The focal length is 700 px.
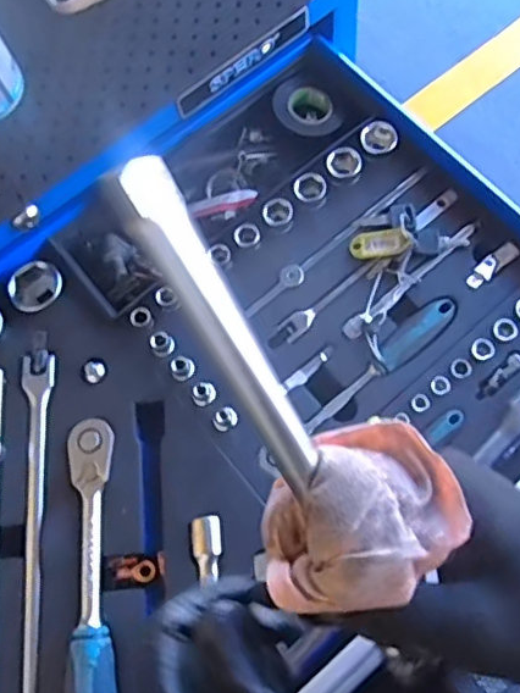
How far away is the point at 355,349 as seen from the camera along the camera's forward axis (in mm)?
527

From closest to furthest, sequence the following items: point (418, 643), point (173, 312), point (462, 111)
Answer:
point (418, 643) < point (173, 312) < point (462, 111)

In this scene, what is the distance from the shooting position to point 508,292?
52.6cm

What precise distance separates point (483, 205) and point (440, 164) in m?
0.05

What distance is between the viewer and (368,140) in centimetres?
57.4

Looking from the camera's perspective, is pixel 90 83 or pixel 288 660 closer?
pixel 288 660

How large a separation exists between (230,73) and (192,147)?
72 mm

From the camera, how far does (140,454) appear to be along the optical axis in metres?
0.52

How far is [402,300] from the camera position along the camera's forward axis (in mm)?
538

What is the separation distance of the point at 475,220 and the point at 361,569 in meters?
0.39

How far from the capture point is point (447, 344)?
1.702ft

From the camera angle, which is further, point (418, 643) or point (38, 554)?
point (38, 554)

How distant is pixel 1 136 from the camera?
52.6 cm

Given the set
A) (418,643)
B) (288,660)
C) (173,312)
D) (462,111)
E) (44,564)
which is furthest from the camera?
(462,111)

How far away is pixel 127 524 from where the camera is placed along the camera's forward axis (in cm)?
50.5

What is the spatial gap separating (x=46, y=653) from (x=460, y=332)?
36.5 centimetres

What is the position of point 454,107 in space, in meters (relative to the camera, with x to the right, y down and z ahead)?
(0.434, -0.532, 1.533)

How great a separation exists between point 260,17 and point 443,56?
4.409 ft

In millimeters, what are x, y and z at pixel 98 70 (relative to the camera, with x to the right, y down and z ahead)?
(-122, -210, 537)

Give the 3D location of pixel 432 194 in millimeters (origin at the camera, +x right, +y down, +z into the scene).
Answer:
(142, -125, 566)

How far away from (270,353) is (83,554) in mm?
194

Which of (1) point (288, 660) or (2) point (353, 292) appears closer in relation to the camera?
(1) point (288, 660)

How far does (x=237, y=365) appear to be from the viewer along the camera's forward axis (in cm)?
23.5
